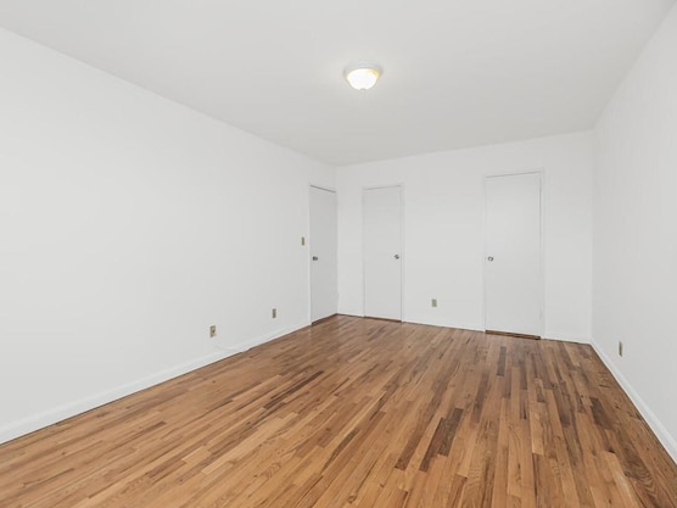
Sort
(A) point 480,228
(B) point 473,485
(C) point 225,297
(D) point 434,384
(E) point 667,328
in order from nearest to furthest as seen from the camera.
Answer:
(B) point 473,485
(E) point 667,328
(D) point 434,384
(C) point 225,297
(A) point 480,228

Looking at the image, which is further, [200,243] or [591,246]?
[591,246]

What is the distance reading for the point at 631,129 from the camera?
8.55 ft

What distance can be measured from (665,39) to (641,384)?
2167 mm

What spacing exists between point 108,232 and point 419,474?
8.51 feet

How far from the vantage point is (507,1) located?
5.83ft

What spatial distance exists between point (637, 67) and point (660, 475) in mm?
2558

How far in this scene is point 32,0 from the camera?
5.32 feet

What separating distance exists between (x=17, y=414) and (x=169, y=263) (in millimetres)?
1379

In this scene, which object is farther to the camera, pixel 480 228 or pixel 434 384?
pixel 480 228

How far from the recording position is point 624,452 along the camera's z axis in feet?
6.34

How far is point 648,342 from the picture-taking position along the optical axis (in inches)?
89.9

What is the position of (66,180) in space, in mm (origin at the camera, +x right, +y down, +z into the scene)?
(-1869, -500, 2129)

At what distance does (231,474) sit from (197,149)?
8.85ft

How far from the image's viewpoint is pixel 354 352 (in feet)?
11.8

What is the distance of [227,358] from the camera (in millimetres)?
3342

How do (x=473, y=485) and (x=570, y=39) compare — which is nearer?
(x=473, y=485)

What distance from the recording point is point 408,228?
4.93 meters

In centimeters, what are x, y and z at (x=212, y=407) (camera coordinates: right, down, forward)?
(-93, 113, 236)

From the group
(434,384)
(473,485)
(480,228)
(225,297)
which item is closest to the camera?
(473,485)

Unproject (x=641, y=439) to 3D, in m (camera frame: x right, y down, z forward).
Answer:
(1.77, 1.09, 2.06)

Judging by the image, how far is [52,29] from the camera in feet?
6.07

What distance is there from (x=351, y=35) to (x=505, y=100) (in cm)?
174
